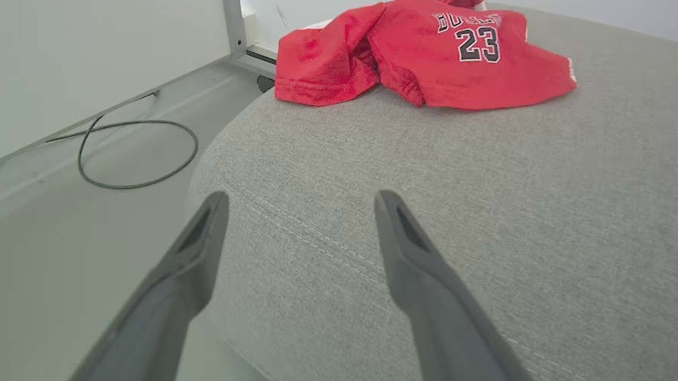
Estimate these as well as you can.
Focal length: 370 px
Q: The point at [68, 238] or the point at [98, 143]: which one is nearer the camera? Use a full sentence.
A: Looking at the point at [68, 238] and the point at [98, 143], the camera sits closer to the point at [68, 238].
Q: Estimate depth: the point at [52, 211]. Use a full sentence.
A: Relative to the camera, the point at [52, 211] sits at a depth of 24.4 in.
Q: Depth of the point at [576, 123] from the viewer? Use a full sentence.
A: Relative to the camera, the point at [576, 123] sits at a depth of 10.8 in.
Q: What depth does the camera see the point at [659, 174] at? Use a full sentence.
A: The point at [659, 174] appears at a camera distance of 9.5 in.
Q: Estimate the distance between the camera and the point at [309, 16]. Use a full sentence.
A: Relative to the camera, the point at [309, 16] sits at a depth of 33.5 in.
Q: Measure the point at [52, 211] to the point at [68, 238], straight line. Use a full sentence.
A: The point at [68, 238] lies at a distance from the point at [52, 211] of about 3.8 in.
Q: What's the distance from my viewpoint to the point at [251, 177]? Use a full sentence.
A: The point at [251, 177] sits 10.6 in from the camera.
